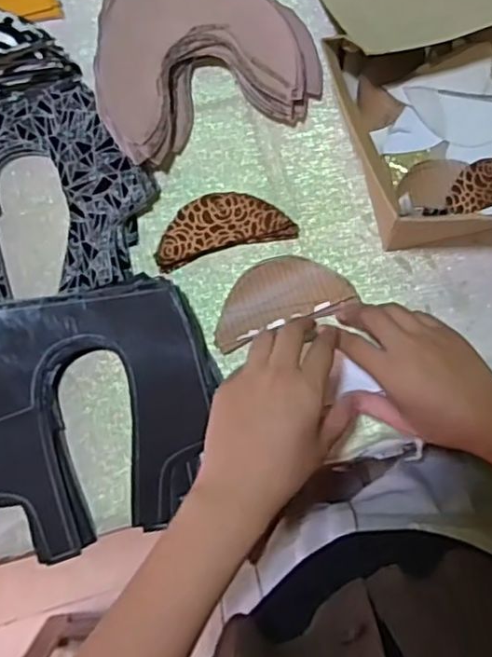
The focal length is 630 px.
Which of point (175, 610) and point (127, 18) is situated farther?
point (127, 18)

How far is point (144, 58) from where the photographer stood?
0.515m

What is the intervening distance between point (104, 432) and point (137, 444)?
0.043 m

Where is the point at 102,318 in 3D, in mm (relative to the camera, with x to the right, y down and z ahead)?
(-114, -14, 525)

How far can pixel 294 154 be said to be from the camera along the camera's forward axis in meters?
0.545

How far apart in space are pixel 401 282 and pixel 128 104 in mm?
277

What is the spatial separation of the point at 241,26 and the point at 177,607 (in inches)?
16.82

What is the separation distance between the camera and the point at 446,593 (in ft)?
1.174

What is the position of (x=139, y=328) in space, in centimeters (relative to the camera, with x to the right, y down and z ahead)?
(-8.3, -0.5, 52.2)

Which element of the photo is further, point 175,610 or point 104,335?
point 104,335

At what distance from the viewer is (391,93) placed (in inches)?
20.49

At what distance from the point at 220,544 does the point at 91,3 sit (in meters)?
0.488

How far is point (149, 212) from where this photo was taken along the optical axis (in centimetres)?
55.3

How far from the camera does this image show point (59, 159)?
53.6 cm

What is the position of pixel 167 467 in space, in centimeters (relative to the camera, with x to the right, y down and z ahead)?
(-5.8, 9.8, 52.5)

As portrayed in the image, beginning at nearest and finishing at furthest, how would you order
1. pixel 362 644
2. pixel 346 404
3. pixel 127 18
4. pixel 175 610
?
pixel 362 644
pixel 175 610
pixel 346 404
pixel 127 18

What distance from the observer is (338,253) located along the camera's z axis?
0.540 m

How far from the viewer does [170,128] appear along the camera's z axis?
20.69 inches

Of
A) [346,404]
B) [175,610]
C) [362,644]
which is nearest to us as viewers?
[362,644]

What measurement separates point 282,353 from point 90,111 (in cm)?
28.0

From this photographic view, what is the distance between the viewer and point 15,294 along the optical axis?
1.831 ft

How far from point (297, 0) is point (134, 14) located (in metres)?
0.157

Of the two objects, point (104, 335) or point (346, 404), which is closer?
point (346, 404)
